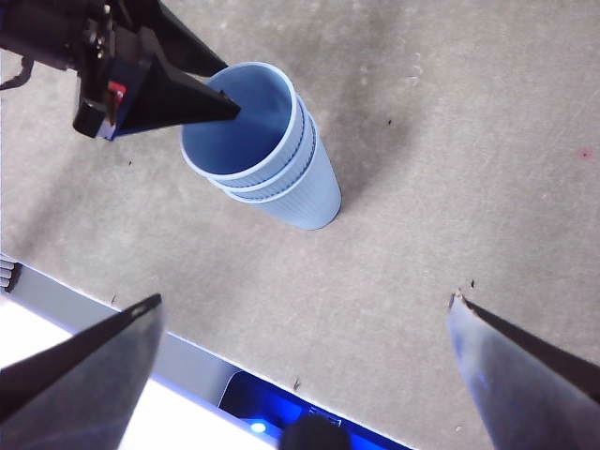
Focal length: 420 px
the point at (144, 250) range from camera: 17.6 inches.
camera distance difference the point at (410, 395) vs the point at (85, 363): 8.9 inches.
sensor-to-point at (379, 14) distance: 17.3 inches.
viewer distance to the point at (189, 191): 17.8 inches.
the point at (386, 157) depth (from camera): 15.1 inches.
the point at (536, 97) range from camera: 13.9 inches.
